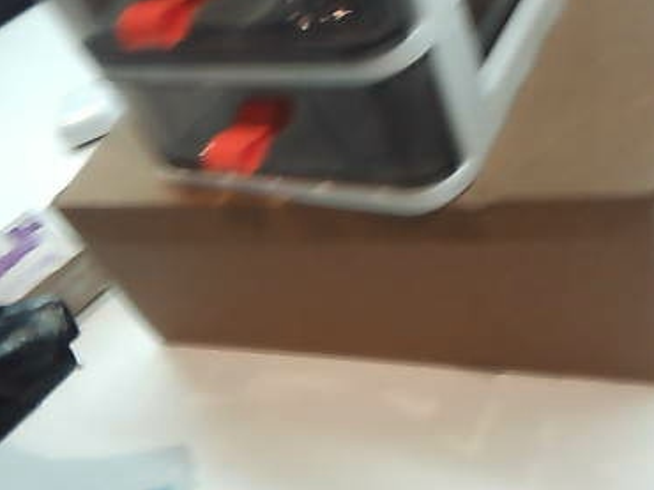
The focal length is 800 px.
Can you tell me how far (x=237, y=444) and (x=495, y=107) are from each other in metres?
0.171

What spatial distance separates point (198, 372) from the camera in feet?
1.203

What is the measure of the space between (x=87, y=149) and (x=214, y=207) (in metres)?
0.289

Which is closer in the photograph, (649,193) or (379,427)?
(649,193)

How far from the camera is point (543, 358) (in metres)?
0.289

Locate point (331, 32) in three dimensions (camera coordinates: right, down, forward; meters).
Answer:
(0.001, -0.057, 0.215)

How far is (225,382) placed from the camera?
0.356m

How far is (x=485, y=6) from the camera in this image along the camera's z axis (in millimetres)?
278

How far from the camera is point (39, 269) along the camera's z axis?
415 millimetres

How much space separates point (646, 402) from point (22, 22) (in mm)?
688

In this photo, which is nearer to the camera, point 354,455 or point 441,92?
point 441,92

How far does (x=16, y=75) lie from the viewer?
26.98 inches

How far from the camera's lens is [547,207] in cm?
23.5

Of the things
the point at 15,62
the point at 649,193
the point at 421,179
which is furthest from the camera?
the point at 15,62

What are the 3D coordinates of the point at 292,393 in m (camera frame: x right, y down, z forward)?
(-0.014, 0.062, 0.338)

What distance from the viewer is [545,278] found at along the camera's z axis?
10.04 inches

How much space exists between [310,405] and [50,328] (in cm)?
15.0

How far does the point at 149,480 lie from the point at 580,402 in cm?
17.5

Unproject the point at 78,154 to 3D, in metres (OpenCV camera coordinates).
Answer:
(-0.166, -0.061, 0.550)

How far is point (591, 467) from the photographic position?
0.876ft

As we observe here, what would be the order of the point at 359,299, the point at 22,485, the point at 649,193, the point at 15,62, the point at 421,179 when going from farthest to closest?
1. the point at 15,62
2. the point at 22,485
3. the point at 359,299
4. the point at 421,179
5. the point at 649,193

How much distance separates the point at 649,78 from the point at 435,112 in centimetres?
7.6

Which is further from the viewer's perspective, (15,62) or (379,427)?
(15,62)
